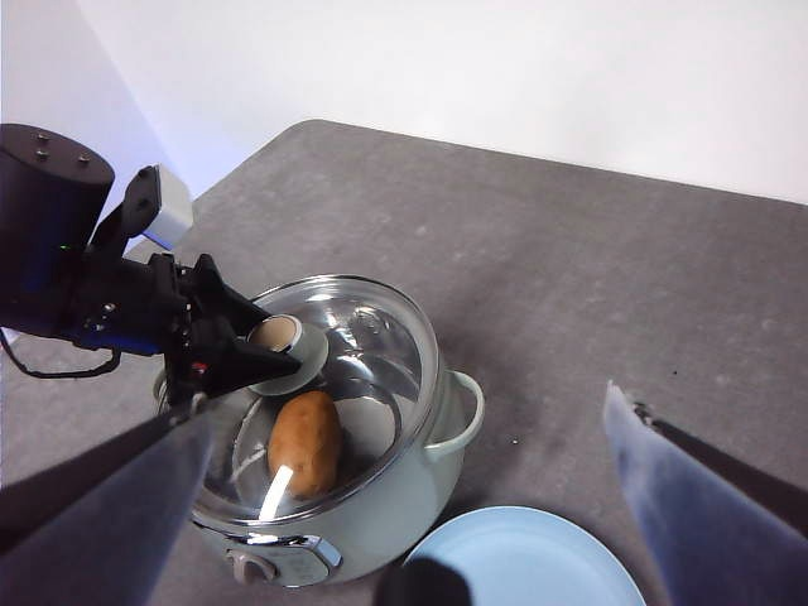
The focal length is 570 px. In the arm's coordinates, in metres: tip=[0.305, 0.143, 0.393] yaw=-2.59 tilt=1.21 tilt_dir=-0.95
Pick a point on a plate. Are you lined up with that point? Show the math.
Plate: at (530, 561)
Spot straight below the gripper: below the image
Gap right in the image: about 0.038 m
Gap up in the image: about 0.117 m
Image right, in the arm's axes = (cos(yaw), sin(yaw)) = (cos(-2.59), sin(-2.59)) = (-0.852, -0.524)
Image up, in the arm's axes = (-sin(yaw), cos(yaw)) = (0.524, -0.852)
Move = gap right * image right + gap up * image up = 0.038 * (-0.852, -0.524) + 0.117 * (0.524, -0.852) = (0.029, -0.120) m
New position = tip + move = (0.305, 0.143) + (0.029, -0.120) = (0.334, 0.023) m
Length of the move = sqrt(0.029^2 + (-0.120)^2) = 0.123 m
Lined up (within 0.02 m)? 0.123 >= 0.02, so no
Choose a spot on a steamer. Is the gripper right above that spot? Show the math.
Steamer: at (380, 518)
Spot straight below the gripper: below the image
Gap right in the image: about -0.071 m
Gap up in the image: about 0.123 m
Image right, in the arm's axes = (cos(yaw), sin(yaw)) = (cos(-2.59), sin(-2.59)) = (-0.852, -0.524)
Image up, in the arm's axes = (-sin(yaw), cos(yaw)) = (0.524, -0.852)
Move = gap right * image right + gap up * image up = -0.071 * (-0.852, -0.524) + 0.123 * (0.524, -0.852) = (0.125, -0.068) m
New position = tip + move = (0.305, 0.143) + (0.125, -0.068) = (0.430, 0.075) m
Length of the move = sqrt(0.125^2 + (-0.068)^2) = 0.142 m
Lined up (within 0.02 m)? 0.142 >= 0.02, so no
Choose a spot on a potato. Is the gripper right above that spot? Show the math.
Potato: at (304, 442)
Spot straight below the gripper: below the image
Gap right in the image: about -0.134 m
Gap up in the image: about 0.185 m
Image right, in the arm's axes = (cos(yaw), sin(yaw)) = (cos(-2.59), sin(-2.59)) = (-0.852, -0.524)
Image up, in the arm's axes = (-sin(yaw), cos(yaw)) = (0.524, -0.852)
Move = gap right * image right + gap up * image up = -0.134 * (-0.852, -0.524) + 0.185 * (0.524, -0.852) = (0.211, -0.087) m
New position = tip + move = (0.305, 0.143) + (0.211, -0.087) = (0.516, 0.056) m
Length of the move = sqrt(0.211^2 + (-0.087)^2) = 0.228 m
Lined up (within 0.02 m)? 0.228 >= 0.02, so no
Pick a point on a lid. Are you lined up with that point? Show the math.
Lid: at (368, 342)
Spot straight below the gripper: below the image
Gap right in the image: about -0.092 m
Gap up in the image: about 0.303 m
Image right, in the arm's axes = (cos(yaw), sin(yaw)) = (cos(-2.59), sin(-2.59)) = (-0.852, -0.524)
Image up, in the arm's axes = (-sin(yaw), cos(yaw)) = (0.524, -0.852)
Move = gap right * image right + gap up * image up = -0.092 * (-0.852, -0.524) + 0.303 * (0.524, -0.852) = (0.237, -0.210) m
New position = tip + move = (0.305, 0.143) + (0.237, -0.210) = (0.542, -0.067) m
Length of the move = sqrt(0.237^2 + (-0.210)^2) = 0.317 m
Lined up (within 0.02 m)? 0.317 >= 0.02, so no
